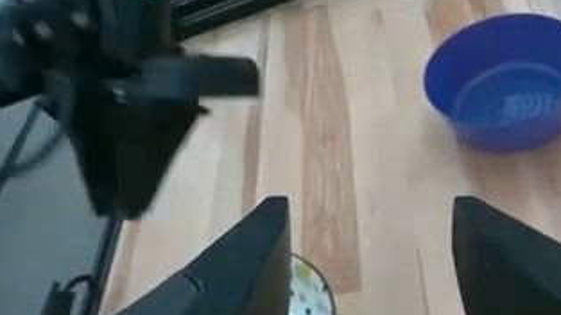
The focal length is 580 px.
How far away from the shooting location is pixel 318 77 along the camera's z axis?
57.9 cm

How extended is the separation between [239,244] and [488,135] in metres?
0.36

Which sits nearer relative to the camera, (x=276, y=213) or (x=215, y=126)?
(x=276, y=213)

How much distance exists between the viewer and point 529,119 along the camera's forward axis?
0.39 meters

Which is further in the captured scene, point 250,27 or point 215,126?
point 250,27

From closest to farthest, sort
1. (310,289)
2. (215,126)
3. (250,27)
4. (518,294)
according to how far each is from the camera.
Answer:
(518,294), (310,289), (215,126), (250,27)

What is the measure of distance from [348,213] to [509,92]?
0.16 metres

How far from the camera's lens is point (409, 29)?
564 millimetres

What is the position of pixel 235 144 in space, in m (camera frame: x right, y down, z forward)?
(-0.042, -0.014, 0.569)

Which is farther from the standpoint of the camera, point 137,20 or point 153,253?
point 153,253

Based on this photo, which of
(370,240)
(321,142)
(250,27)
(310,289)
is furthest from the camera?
(250,27)

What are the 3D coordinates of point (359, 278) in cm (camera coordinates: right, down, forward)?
(5.6, 8.4, 41.3)

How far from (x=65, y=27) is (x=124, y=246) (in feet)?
0.97

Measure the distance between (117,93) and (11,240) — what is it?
1.99m

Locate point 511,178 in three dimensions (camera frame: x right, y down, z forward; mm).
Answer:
(165, 15, 407)

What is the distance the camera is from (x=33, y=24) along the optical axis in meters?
0.29

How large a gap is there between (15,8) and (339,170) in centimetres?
28.1

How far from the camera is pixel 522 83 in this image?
45.5 cm

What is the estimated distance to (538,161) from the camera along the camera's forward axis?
1.330 ft

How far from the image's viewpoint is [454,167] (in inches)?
17.19

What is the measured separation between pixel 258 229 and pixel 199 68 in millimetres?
211

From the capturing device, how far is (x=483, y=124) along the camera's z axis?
1.317 feet

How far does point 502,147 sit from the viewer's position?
0.42 meters
